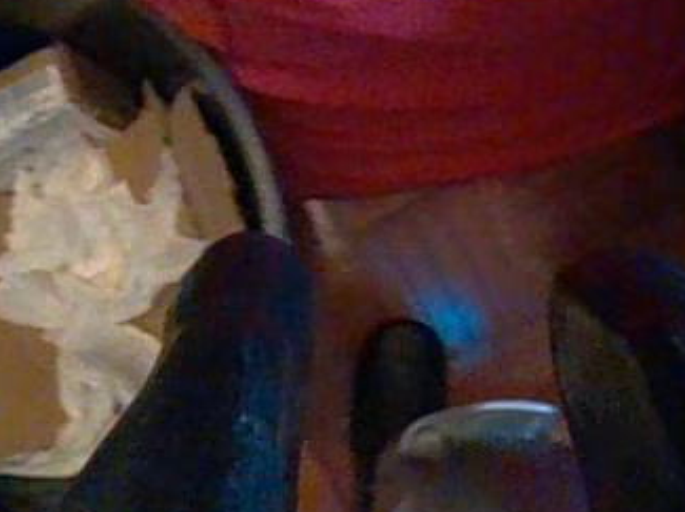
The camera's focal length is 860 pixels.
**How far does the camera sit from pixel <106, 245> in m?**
0.509 meters

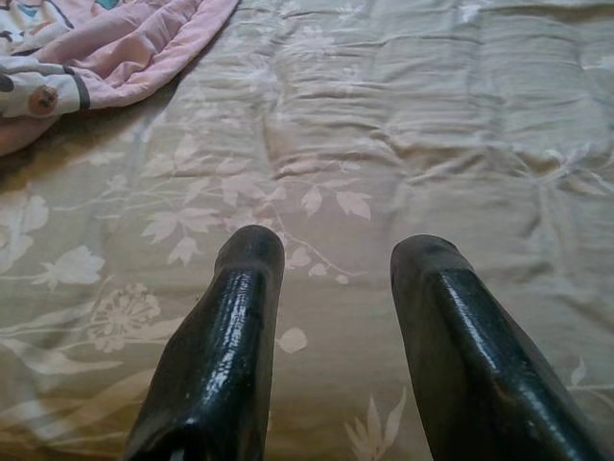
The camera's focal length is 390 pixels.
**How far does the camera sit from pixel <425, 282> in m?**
0.075 meters

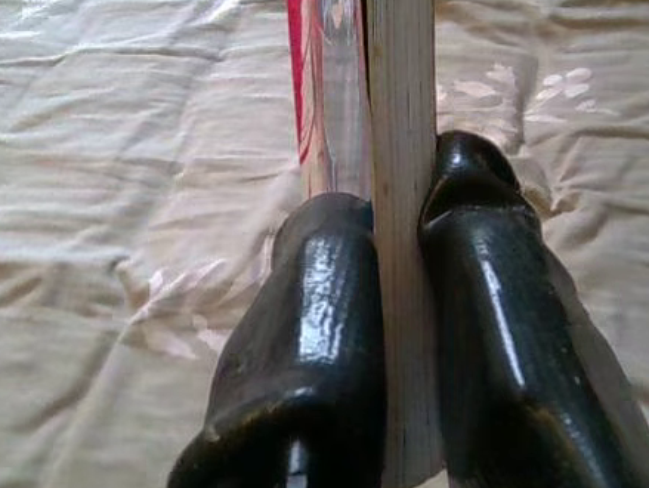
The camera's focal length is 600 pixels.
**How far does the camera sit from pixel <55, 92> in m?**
0.542 meters

